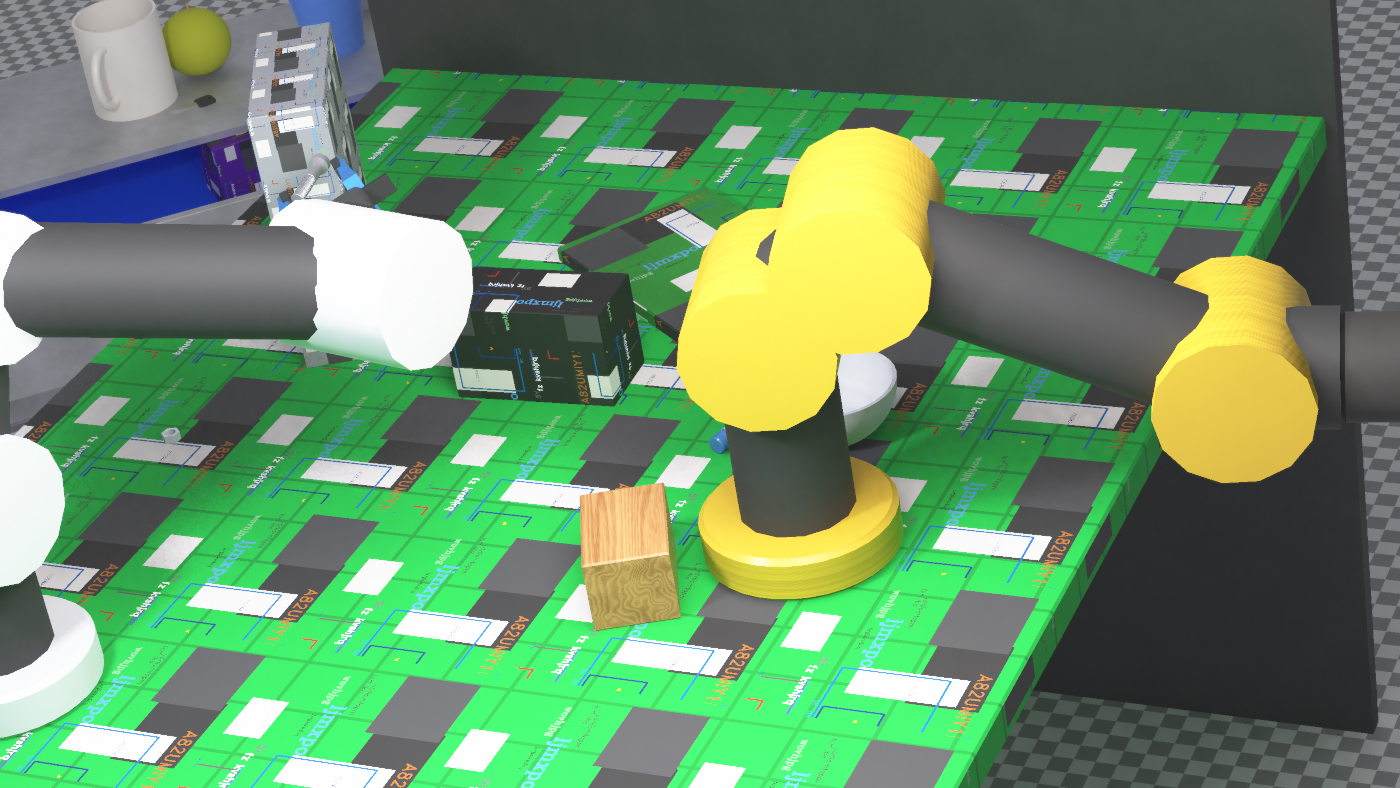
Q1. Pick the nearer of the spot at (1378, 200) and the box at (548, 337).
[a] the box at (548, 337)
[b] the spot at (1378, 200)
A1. [a]

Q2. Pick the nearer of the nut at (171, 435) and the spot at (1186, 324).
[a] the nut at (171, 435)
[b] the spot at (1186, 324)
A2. [b]

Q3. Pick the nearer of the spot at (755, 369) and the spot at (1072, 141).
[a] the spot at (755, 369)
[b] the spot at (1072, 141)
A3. [a]

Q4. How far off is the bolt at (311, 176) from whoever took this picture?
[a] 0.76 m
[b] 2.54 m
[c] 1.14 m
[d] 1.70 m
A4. [b]

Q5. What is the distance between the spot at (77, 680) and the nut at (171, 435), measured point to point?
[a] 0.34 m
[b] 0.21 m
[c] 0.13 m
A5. [a]

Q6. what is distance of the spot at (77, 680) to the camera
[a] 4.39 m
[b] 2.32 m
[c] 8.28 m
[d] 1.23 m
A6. [b]

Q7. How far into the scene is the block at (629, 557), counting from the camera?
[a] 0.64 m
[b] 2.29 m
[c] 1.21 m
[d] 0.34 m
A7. [b]

